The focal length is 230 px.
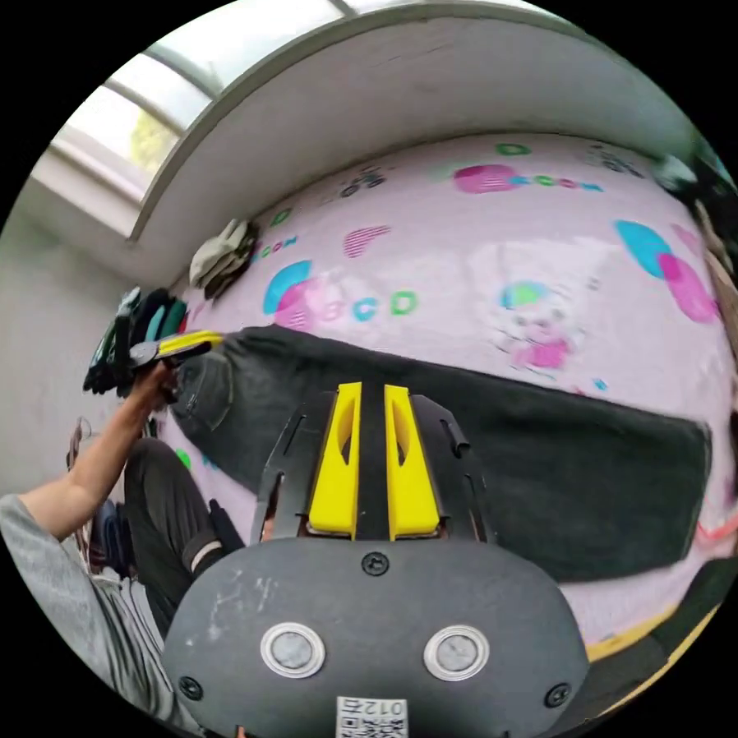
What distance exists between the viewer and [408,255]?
0.430 meters

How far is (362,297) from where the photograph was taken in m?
0.442

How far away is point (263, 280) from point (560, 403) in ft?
2.569

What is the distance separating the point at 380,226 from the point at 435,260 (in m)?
0.197

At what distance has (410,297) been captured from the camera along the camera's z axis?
1.291ft

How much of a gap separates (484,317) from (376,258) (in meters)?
0.264

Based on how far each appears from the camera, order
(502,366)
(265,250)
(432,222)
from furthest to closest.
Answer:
(265,250) → (432,222) → (502,366)

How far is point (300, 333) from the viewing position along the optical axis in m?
0.429

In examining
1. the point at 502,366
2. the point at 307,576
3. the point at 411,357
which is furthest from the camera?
the point at 411,357

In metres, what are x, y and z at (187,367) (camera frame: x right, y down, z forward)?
(-0.627, -0.014, 0.664)

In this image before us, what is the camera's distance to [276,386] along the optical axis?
0.436m

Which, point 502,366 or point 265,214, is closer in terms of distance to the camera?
point 502,366

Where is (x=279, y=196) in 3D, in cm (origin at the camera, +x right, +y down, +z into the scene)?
(-42.0, -80.5, 86.7)

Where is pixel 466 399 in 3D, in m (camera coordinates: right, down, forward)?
(0.126, 0.039, 0.282)

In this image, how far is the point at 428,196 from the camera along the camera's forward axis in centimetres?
47.6

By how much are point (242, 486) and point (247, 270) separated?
0.720m

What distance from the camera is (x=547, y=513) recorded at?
0.190 metres

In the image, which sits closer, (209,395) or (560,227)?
(560,227)

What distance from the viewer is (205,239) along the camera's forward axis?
1.038 meters

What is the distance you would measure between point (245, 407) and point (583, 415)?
59.8cm

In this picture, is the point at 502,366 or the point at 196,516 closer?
the point at 502,366

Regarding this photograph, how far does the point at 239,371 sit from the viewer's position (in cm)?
50.8

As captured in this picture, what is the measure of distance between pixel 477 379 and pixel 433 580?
280 mm
